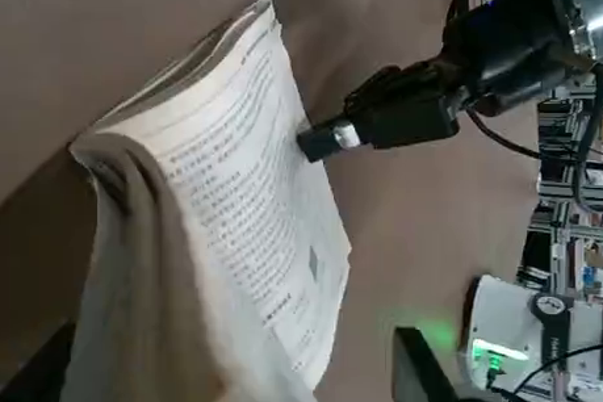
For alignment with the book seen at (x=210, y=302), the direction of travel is left.
